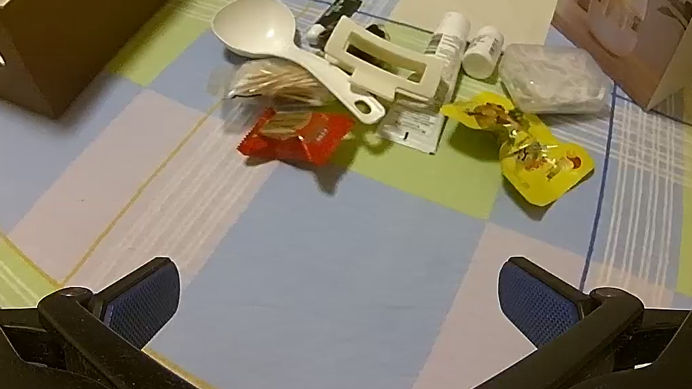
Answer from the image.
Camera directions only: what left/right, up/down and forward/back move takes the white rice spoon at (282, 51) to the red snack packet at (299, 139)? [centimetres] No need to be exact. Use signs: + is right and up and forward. (+2, -7, -6)
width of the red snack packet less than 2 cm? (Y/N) N
